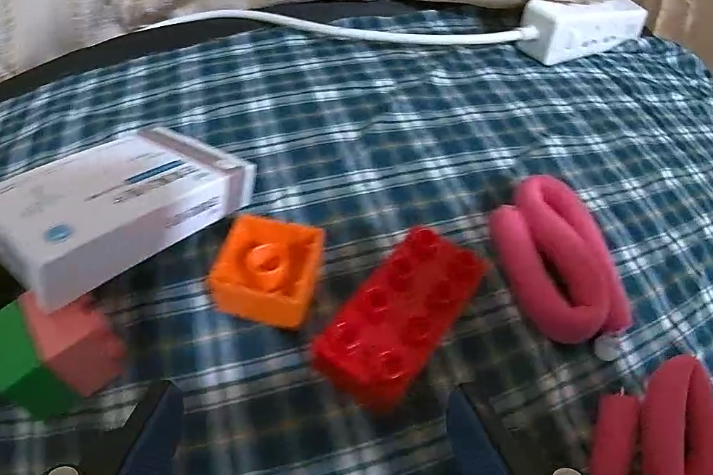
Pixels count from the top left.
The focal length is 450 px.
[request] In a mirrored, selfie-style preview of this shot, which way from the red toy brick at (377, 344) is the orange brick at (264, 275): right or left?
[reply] right
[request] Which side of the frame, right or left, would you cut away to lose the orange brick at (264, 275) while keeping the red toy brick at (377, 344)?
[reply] left
